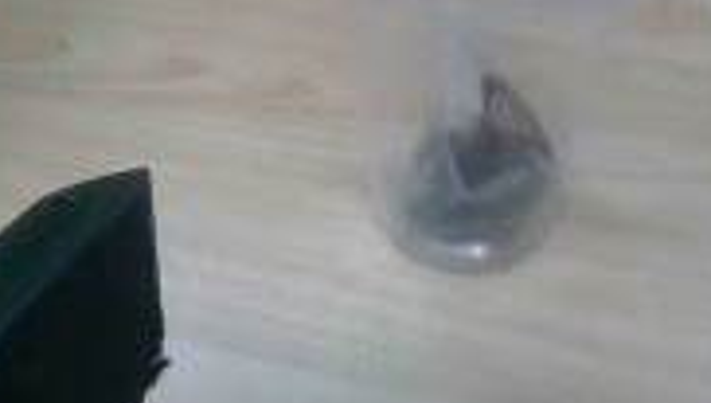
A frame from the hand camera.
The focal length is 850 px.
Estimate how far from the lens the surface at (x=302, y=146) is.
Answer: 252 millimeters
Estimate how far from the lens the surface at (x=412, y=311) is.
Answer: 213 millimeters
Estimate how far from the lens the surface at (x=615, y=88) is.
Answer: 258 millimeters
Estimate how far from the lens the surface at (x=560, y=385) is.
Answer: 197 millimeters
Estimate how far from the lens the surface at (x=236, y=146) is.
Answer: 254 millimeters
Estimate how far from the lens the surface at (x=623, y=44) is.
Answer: 271 millimeters
